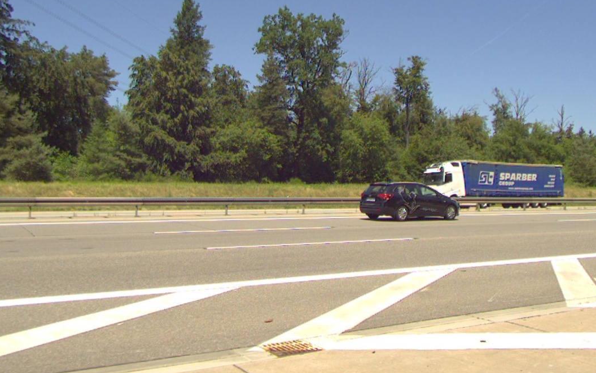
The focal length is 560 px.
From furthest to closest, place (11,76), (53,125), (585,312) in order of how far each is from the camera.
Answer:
(53,125) > (11,76) > (585,312)

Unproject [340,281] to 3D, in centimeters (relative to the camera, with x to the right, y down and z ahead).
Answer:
(59, 132, 811)

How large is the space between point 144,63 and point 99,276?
221ft

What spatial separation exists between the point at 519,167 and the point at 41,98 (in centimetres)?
5466

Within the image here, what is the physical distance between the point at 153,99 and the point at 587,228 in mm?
59395

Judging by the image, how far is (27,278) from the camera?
7.64 m

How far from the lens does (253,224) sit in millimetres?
17322

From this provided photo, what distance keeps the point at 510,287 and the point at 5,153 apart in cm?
5566

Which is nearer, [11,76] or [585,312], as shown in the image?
[585,312]

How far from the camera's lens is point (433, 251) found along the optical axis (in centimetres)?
1179

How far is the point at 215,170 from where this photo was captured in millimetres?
70031

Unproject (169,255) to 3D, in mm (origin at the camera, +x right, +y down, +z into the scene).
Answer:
(-2411, 1234, 10176)

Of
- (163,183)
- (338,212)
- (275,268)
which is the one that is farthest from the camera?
(163,183)

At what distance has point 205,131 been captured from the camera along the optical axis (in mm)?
69591

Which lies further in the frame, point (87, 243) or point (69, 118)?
point (69, 118)

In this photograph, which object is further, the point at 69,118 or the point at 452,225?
the point at 69,118

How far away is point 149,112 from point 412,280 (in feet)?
203

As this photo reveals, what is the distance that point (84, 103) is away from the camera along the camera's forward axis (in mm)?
73646

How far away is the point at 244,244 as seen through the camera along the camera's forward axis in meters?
12.3

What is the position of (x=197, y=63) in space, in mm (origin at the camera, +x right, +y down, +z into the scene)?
(-13456, -15803, 73088)

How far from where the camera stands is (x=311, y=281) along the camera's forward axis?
318 inches

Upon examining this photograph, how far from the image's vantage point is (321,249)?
1164 centimetres

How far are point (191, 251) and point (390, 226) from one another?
8.10 meters
